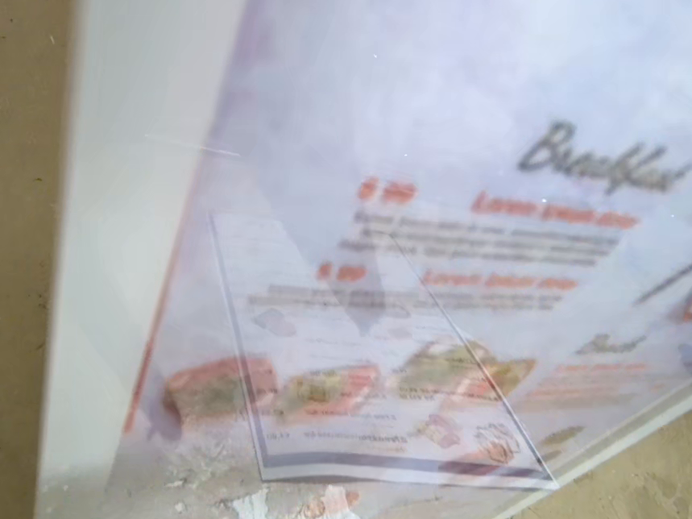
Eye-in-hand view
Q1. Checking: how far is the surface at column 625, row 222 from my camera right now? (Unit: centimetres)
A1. Approximately 7.6cm.

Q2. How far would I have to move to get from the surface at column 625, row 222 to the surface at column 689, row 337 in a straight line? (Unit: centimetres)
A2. Approximately 5.9cm.

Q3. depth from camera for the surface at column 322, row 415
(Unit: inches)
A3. Approximately 3.8in.

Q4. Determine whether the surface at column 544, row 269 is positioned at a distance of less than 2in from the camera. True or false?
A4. False.

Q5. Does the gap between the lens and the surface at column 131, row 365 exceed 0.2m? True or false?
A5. False.

